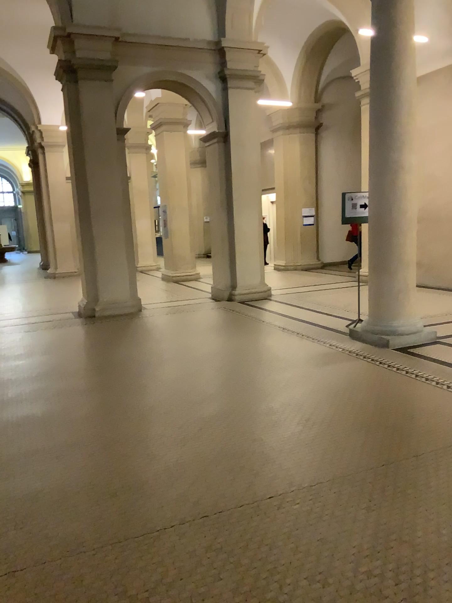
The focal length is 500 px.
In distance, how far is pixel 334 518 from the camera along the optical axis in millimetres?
2547

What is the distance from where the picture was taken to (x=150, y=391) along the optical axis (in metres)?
4.55

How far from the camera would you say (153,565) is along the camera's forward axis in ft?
7.42

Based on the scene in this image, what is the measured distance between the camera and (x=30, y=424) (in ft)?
13.0

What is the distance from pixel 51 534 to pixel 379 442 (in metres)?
2.09

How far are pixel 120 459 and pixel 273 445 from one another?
102 cm

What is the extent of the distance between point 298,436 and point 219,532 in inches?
47.0

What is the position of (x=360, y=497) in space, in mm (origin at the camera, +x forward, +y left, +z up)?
(2721, -735, -1099)

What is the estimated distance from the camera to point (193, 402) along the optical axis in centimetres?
424

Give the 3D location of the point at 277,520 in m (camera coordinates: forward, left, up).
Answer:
(2.55, -0.27, -1.15)

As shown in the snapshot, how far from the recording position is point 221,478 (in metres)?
2.99

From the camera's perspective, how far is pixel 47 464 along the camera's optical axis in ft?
10.8

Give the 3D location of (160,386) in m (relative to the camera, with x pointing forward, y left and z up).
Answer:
(4.67, 0.61, -0.85)

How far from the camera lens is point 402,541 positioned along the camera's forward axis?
234cm

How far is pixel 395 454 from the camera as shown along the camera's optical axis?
3178 millimetres
